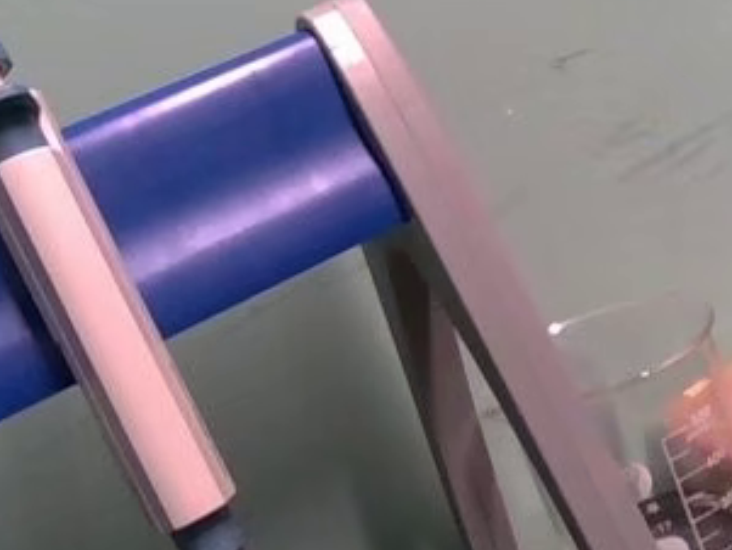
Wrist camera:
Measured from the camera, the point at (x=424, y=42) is 45.8 cm away.
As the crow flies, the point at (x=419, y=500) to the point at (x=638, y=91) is 24.2 cm.
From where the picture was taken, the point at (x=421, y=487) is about 46.8 cm away.
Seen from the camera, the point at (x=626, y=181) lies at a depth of 50.7 cm.
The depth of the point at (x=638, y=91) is 50.4 cm.
